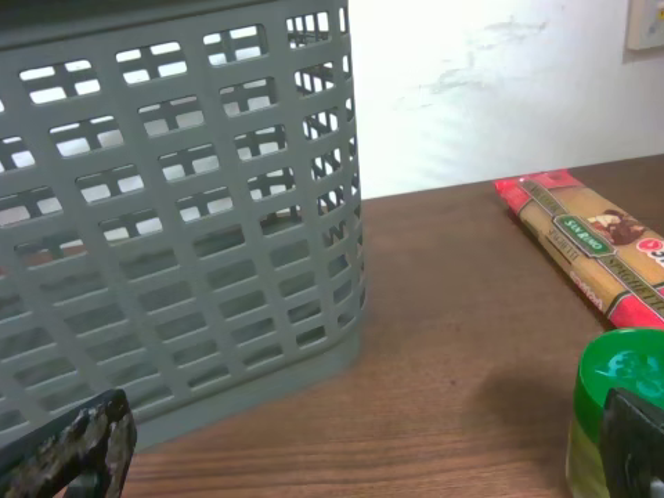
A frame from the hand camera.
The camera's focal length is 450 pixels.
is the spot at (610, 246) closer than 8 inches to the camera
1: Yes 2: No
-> 2: No
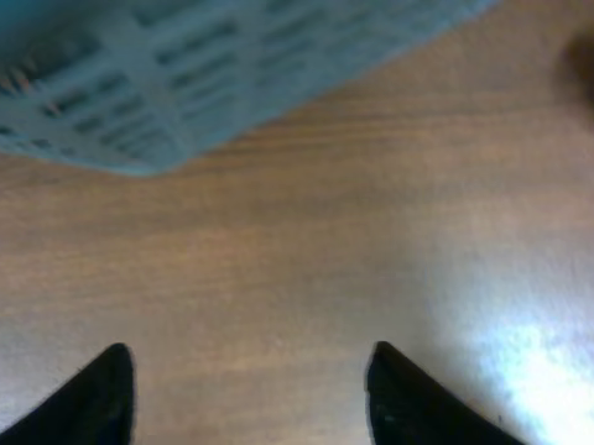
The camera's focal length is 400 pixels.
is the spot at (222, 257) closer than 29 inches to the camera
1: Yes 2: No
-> 1: Yes
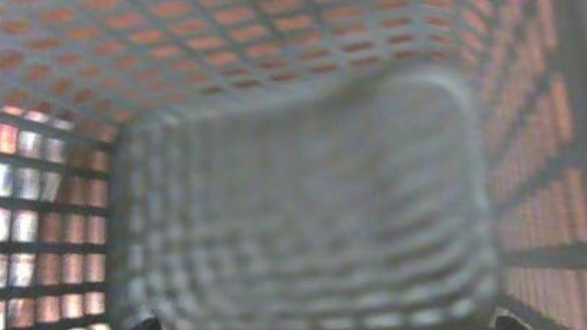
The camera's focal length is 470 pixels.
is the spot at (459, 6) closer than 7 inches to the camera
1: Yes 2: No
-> 2: No
